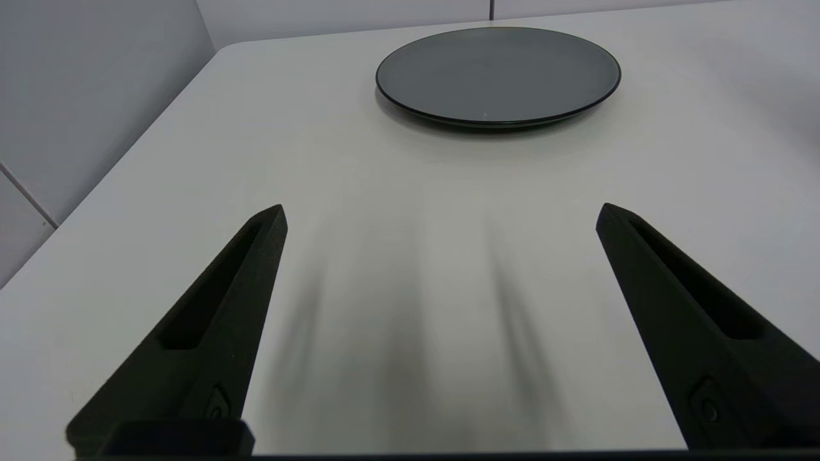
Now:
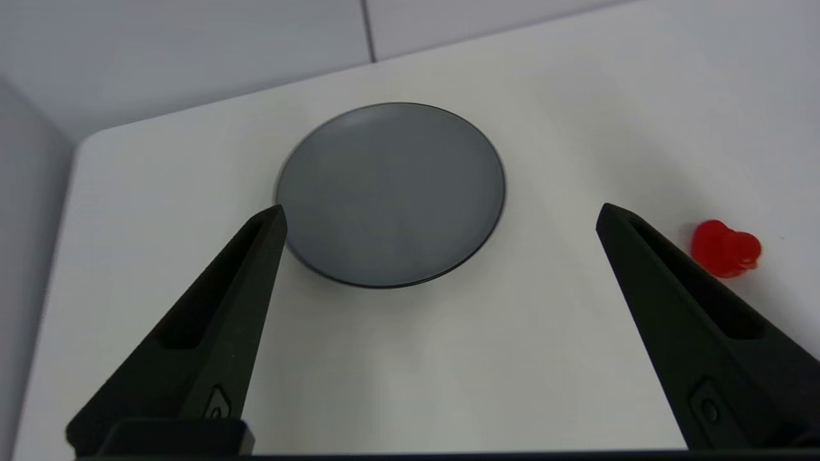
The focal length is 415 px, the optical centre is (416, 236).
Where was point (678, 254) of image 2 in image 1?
on the gripper
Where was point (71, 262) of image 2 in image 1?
[183, 103]
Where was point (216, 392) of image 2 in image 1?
on the gripper
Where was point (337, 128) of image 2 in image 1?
[448, 38]
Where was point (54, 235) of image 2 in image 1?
[177, 94]
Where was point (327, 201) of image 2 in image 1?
[426, 81]
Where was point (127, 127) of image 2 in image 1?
[263, 40]
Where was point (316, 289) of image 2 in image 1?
[398, 136]
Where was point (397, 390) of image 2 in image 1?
[468, 211]
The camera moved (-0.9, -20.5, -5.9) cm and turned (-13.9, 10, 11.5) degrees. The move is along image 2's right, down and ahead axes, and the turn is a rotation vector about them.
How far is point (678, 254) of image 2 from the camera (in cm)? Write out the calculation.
Match in image 1: it moves with the camera, so can't triangulate
Estimated depth ≈ 9.4 cm
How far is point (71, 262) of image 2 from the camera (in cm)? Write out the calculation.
Match in image 1: (183, 103)
Lens distortion: small
Without the rotation = (183, 103) rotated by (13.9, -10, -11.5) degrees = (0, 25)
Shift in y = 25 − 262 = -237 px
Pixels from centre = 25 − 236 = -211 px
Depth = (focal length × move down − pixels from centre × move ahead) / shift = (415 × (-20.5) − (-211) × (-5.9)) / (-237) = (-8507.5 − 1244.9) / (-237) = -9752.4 / (-237) = 41.1 cm
